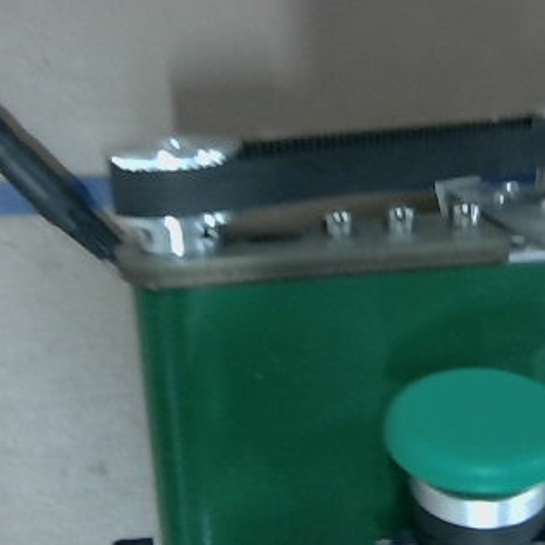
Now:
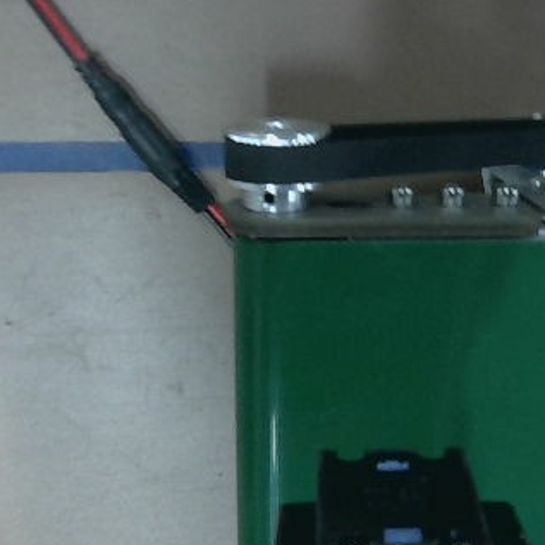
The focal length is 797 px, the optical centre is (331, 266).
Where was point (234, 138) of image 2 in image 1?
[119, 163]
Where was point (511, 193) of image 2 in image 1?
[471, 211]
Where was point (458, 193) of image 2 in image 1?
[406, 215]
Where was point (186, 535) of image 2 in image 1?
out of view
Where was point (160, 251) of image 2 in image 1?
[65, 309]
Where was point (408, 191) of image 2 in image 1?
[345, 217]
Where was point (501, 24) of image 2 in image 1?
[444, 17]
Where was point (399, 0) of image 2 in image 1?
out of view
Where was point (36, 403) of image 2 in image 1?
out of view
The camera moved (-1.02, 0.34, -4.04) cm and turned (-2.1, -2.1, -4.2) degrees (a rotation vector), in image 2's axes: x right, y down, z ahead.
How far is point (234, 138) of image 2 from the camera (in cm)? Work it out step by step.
Match in image 1: (119, 163)
Lens distortion: small
Corrected for the turn = (119, 163) rotated by (2.1, 2.1, 4.2) degrees = (158, 120)
Disparity in x = 158 − 234 = -76 px
Pixels from centre = 158 − 331 = -173 px
Depth = (focal length × move right − pixels from centre × move ahead) ÷ disparity = (797 × (-1.02) − (-173) × (-4.04)) ÷ (-76) = (-812.94 − 698.92) ÷ (-76) = -1511.86 ÷ (-76) = 19.9 cm
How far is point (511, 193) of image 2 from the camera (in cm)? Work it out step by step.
Match in image 1: (471, 211)
Lens distortion: small
Corrected for the turn = (471, 211) rotated by (2.1, 2.1, 4.2) degrees = (507, 193)
Disparity in x = 507 − 511 = -4 px, too small to triangulate
Depth ≈ 21.6 cm
